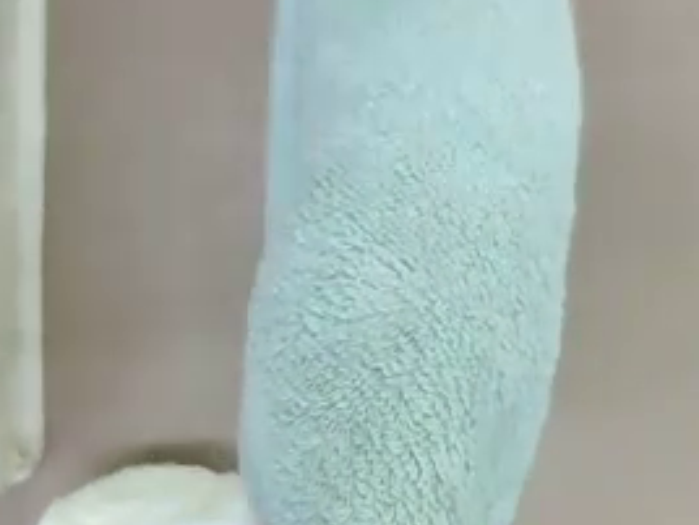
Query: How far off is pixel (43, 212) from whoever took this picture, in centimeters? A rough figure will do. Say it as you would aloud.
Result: thirty-five centimetres
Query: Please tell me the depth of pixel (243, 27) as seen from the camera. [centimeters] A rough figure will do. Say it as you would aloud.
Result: thirty-four centimetres
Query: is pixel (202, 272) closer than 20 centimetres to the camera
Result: nope
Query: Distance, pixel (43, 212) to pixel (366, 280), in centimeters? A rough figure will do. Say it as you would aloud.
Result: twenty-five centimetres
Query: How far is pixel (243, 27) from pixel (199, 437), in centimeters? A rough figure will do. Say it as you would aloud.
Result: sixteen centimetres
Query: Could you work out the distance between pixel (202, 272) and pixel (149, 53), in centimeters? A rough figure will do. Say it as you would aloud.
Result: eight centimetres
